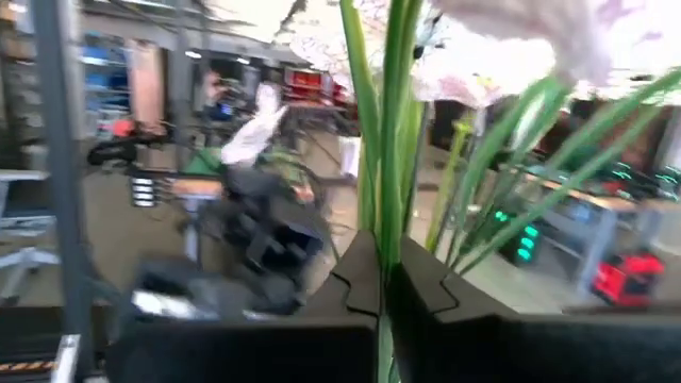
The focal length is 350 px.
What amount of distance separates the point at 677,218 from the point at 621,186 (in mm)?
485

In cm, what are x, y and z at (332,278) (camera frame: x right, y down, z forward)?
(-0.1, 1.9, 7.2)

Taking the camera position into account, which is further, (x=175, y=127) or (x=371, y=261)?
(x=175, y=127)

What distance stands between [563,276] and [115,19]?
18.380 ft

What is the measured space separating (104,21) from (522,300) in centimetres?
530.6

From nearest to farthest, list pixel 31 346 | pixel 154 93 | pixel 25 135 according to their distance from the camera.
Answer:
pixel 31 346, pixel 25 135, pixel 154 93

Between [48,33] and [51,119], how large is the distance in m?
0.13

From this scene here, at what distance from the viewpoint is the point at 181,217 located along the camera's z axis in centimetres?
205.2

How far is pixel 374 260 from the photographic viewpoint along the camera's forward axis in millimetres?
82

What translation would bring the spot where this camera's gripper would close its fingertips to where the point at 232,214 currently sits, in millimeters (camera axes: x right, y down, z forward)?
(-107, 5, 199)

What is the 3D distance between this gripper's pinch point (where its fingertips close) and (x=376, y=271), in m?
0.03

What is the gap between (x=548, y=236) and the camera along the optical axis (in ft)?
11.06

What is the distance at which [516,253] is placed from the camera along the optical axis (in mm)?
3342

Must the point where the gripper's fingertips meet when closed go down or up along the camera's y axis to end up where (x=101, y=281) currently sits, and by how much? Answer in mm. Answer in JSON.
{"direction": "down", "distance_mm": 160}

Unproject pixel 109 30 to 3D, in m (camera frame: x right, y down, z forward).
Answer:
(-2.745, -1.885, 4.058)

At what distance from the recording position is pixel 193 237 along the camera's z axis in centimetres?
199.0

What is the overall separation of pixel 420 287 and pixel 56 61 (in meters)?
0.69

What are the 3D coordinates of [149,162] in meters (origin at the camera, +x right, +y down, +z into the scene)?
(-1.169, -0.162, 2.105)

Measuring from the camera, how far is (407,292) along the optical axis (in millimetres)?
73

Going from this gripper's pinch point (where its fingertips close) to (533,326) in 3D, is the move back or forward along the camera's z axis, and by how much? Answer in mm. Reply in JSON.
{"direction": "back", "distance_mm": 75}

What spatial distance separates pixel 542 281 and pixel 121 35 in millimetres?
5255

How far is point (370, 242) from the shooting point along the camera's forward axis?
3.67 inches

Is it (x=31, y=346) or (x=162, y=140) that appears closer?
(x=31, y=346)

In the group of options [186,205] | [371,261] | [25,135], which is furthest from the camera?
[25,135]

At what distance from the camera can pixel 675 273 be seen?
2880 millimetres

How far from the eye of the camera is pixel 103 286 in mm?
658

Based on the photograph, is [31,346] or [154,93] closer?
[31,346]
